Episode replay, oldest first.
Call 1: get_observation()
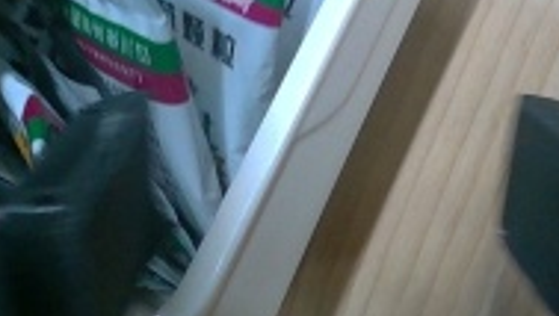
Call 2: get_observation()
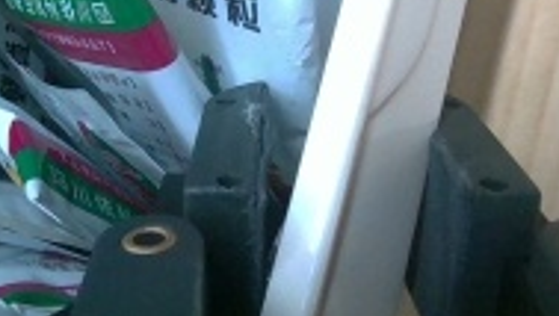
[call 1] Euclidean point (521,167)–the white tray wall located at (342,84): 3.3 centimetres
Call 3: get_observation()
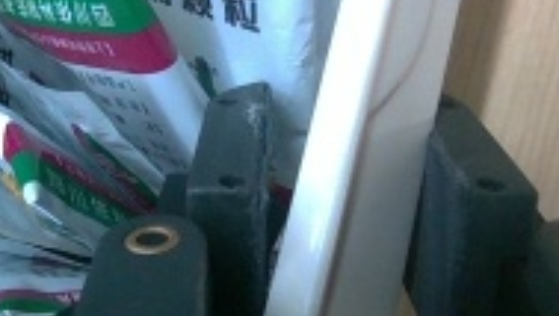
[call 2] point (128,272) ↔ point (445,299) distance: 3.7 centimetres
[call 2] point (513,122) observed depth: 12.4 centimetres
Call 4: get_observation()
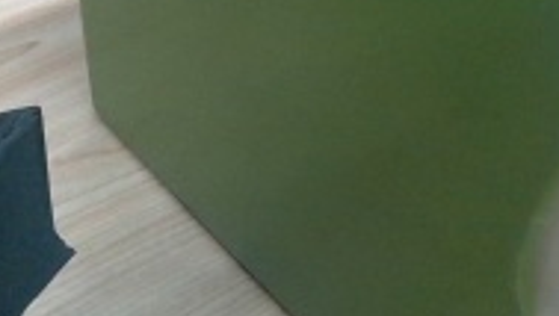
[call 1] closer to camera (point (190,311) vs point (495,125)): point (190,311)
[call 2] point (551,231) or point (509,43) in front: point (551,231)
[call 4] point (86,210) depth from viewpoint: 19.8 centimetres
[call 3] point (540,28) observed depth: 12.4 centimetres
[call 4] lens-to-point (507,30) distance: 8.7 centimetres
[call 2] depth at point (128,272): 6.8 centimetres
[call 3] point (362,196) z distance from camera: 7.9 centimetres
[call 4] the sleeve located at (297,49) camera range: 12.3 centimetres
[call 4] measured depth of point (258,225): 17.0 centimetres
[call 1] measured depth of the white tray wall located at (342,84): 11.2 centimetres
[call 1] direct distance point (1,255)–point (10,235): 0.2 centimetres
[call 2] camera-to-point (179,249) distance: 7.2 centimetres
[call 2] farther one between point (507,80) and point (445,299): point (507,80)
